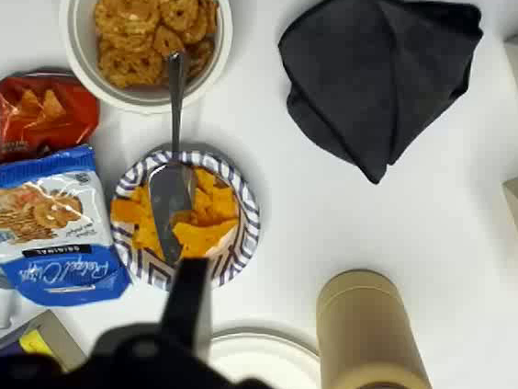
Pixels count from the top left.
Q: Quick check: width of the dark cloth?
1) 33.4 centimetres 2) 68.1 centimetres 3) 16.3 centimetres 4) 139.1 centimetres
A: 3
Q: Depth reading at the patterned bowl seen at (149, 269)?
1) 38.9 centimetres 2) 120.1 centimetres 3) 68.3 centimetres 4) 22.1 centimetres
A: 3
